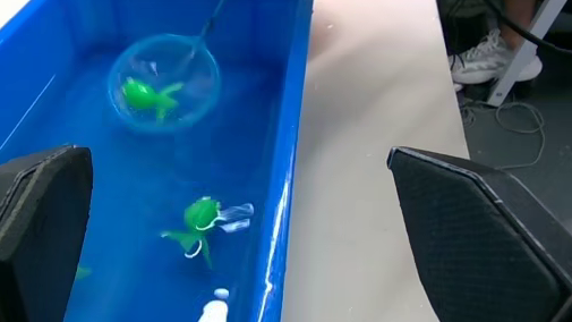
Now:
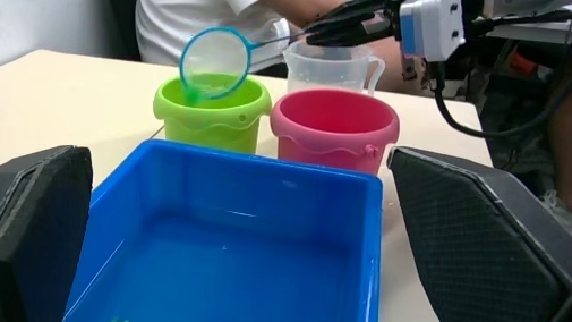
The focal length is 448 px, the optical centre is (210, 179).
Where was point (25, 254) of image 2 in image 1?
on the gripper
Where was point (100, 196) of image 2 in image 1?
[19, 20]
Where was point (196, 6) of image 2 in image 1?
out of view
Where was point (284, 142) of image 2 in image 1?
out of view
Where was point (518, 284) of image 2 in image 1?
on the gripper
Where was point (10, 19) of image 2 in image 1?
out of view
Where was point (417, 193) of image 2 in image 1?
on the gripper
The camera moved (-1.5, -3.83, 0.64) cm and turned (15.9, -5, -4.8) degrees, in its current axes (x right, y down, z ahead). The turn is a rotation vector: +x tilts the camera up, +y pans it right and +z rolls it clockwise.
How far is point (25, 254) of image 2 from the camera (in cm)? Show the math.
Same point in image 1: it moves with the camera, so can't triangulate
Estimated depth ≈ 6.3 cm
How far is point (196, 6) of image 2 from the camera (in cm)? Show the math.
Same point in image 1: out of view, so can't triangulate
Estimated depth ≈ 97.2 cm
